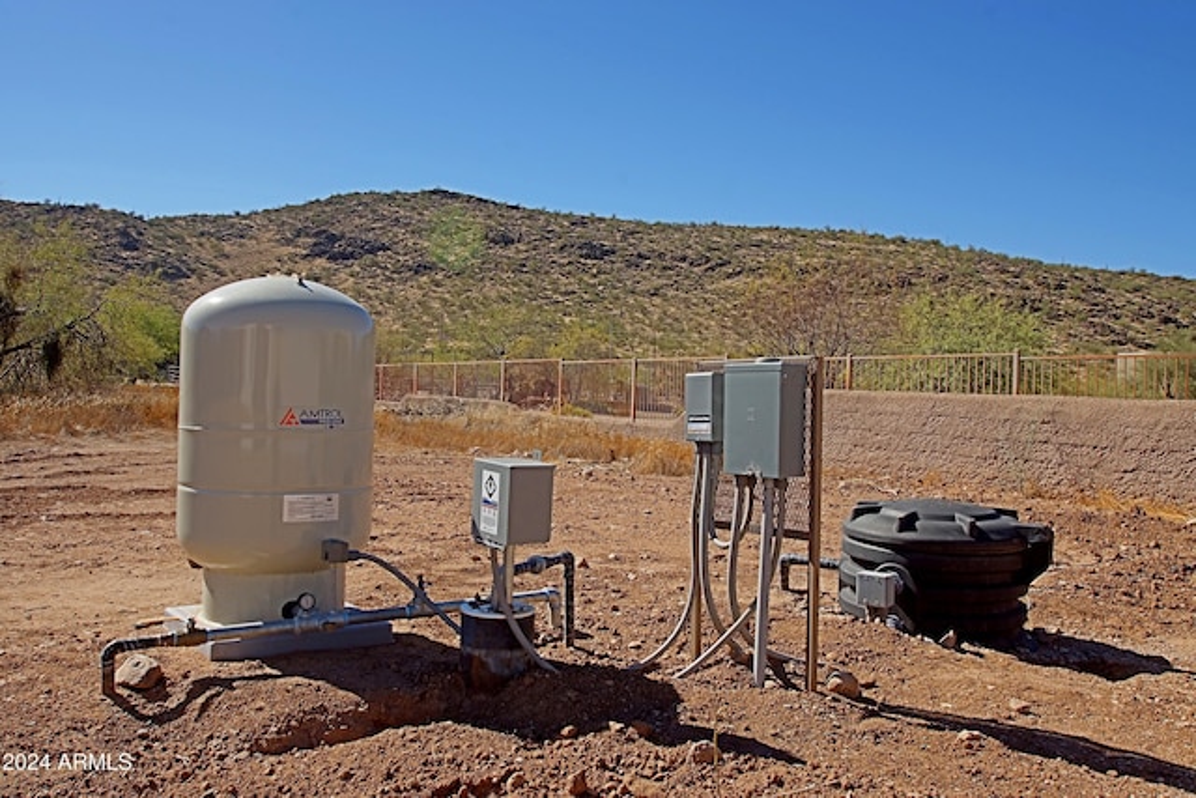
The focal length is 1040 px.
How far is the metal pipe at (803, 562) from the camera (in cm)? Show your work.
Opposite edges: (778, 570), (838, 570)
True span: about 39.3 cm
Span in pixels = 838 - 778 = 60 px
Depth = focal length * true span / span in pixels = 1040 * 39.3 / 60 = 681.2 cm
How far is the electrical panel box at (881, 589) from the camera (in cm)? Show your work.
Opposite edges: (855, 589), (902, 589)
True span: about 26.7 cm
Span in pixels = 902 - 855 = 47 px
Depth = focal length * true span / span in pixels = 1040 * 26.7 / 47 = 590.8 cm
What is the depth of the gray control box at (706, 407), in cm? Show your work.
Opposite edges: (703, 371), (703, 443)
True span: about 34.1 cm
Span in pixels = 443 - 371 = 72 px
Depth = focal length * true span / span in pixels = 1040 * 34.1 / 72 = 492.6 cm
